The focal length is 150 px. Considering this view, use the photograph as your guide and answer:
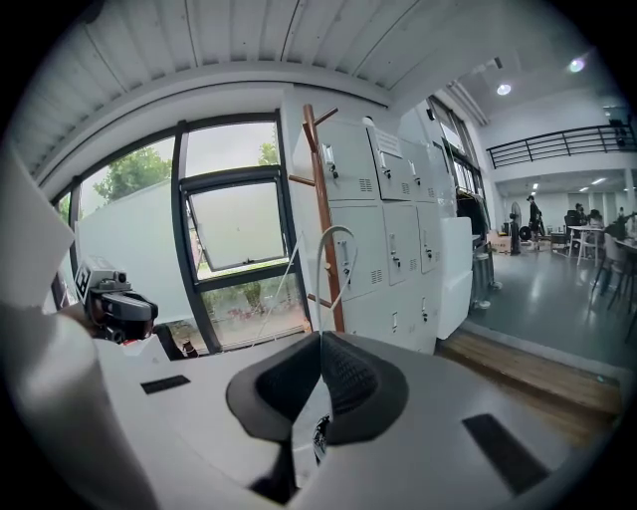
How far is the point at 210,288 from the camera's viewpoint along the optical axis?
108.8cm

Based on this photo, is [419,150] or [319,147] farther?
[419,150]

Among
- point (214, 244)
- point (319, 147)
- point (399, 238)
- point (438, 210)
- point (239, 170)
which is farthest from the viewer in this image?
point (214, 244)

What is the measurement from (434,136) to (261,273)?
3.101 metres

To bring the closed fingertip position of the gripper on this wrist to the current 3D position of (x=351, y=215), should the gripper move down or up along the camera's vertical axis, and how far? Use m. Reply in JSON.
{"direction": "up", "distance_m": 0.241}

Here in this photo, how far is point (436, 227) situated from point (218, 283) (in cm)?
174.5

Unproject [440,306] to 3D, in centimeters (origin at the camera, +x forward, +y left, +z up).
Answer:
(100.5, -98.5, -40.1)

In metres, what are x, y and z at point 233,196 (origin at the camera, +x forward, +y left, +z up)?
(1.170, 0.763, 0.536)

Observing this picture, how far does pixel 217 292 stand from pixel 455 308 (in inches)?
84.23

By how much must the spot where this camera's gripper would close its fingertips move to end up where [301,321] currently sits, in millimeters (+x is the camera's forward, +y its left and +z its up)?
(1447, 197, -641)

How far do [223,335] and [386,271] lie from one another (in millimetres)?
1544

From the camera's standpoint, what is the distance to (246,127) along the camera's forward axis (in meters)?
1.118

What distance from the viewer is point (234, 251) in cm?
134.6

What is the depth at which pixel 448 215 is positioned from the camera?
110.8cm

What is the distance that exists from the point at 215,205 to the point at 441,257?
1900 mm

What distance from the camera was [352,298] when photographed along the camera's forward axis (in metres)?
0.691

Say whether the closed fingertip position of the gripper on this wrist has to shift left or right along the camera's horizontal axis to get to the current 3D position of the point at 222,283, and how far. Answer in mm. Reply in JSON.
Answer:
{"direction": "left", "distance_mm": 814}

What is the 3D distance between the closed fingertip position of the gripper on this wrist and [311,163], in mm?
721

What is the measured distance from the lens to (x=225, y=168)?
1.097m

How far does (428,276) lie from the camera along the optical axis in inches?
35.32

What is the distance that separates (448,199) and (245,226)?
6.285ft

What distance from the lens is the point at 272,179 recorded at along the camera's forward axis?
1207 millimetres

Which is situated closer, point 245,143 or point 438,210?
point 438,210

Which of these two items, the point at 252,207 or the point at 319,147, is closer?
the point at 319,147

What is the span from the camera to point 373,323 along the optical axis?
0.753 m

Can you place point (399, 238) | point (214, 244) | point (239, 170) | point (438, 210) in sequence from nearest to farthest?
point (399, 238), point (438, 210), point (239, 170), point (214, 244)

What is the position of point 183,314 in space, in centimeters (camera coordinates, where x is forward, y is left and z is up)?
(98.6, 117.3, -49.1)
